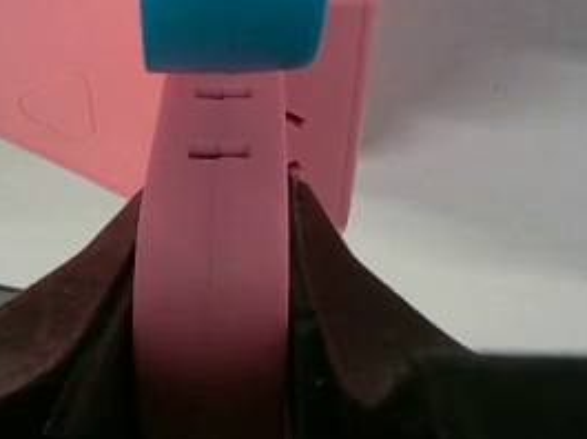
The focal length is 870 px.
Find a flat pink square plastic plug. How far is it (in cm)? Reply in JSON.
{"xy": [218, 409], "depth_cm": 9.0}
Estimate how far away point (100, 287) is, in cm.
9.8
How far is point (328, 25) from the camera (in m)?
0.140
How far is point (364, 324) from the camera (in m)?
0.086
